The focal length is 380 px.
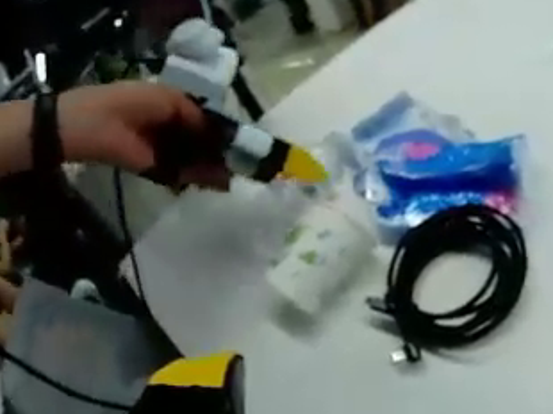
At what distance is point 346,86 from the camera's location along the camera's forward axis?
25.24 inches

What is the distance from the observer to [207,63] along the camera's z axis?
12.62 inches

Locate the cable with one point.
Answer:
(453, 281)

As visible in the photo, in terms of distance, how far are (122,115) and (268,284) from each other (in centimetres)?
20.6

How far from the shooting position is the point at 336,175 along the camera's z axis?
43.7 cm

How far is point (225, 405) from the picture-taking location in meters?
0.087

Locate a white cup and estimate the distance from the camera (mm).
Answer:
(316, 263), 283 mm

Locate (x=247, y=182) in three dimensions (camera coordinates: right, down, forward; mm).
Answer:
(-44, -34, 554)

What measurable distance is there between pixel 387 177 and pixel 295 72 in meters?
3.481

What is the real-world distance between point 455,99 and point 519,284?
308mm

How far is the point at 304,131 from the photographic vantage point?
583 mm

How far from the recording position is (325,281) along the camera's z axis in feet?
0.933

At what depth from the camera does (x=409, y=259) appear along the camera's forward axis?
0.902 feet

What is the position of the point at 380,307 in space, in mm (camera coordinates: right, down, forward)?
(71, 72, 253)

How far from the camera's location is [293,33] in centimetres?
443.3

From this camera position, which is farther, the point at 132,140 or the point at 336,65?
the point at 336,65

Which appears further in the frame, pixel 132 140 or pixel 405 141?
pixel 405 141

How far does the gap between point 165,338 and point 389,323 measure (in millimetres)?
292

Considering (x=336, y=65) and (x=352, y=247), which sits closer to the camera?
(x=352, y=247)
